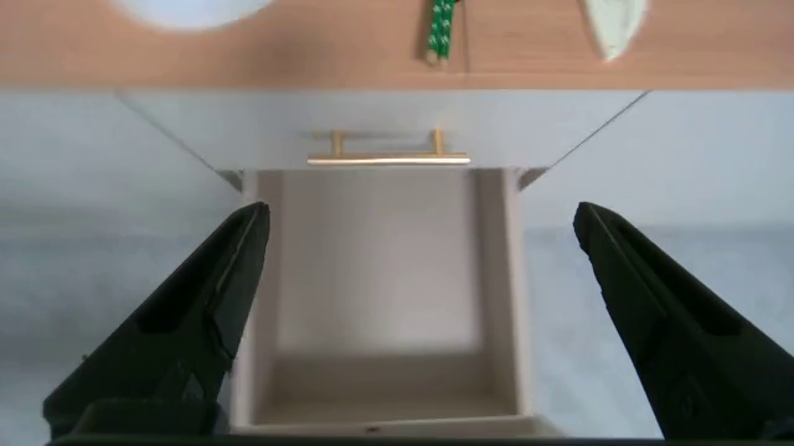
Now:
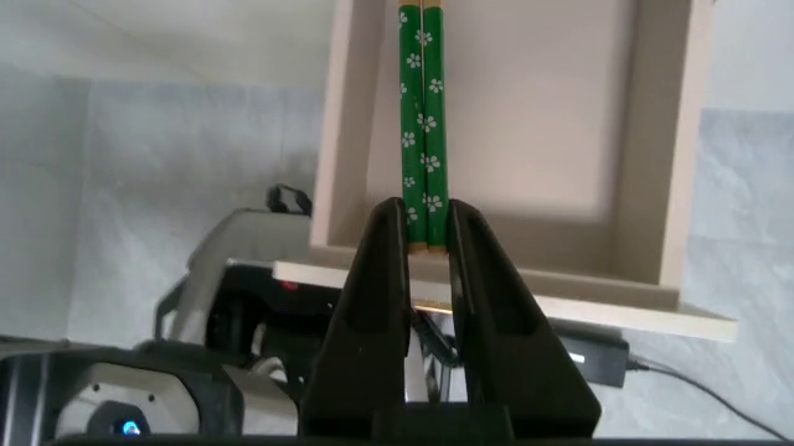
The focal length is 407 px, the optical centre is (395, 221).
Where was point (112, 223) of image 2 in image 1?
out of view
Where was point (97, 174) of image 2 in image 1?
out of view
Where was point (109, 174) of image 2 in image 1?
out of view
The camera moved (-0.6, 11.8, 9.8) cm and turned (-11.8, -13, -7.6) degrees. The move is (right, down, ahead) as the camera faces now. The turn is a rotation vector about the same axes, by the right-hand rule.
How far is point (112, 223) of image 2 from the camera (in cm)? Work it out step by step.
Same point in image 1: out of view, so can't triangulate
Depth ≈ 106.5 cm
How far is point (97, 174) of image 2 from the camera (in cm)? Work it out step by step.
Same point in image 1: out of view, so can't triangulate
Depth ≈ 104.8 cm
